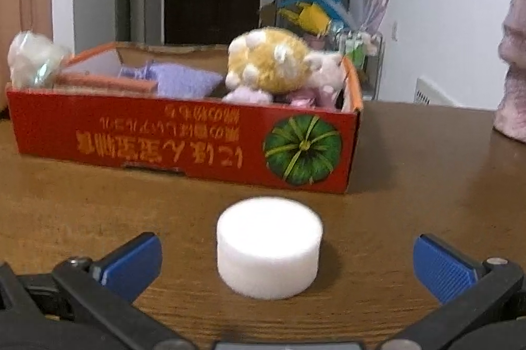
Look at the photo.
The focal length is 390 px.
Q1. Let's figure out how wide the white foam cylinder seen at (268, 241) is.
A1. ~5.5 cm.

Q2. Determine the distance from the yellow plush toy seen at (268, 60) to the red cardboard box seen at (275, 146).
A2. ~6.9 cm.

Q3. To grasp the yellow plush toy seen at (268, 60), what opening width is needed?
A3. ~5.4 cm.

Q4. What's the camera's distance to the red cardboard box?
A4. ~29.2 cm.

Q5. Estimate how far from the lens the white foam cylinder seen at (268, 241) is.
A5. ~19.9 cm.

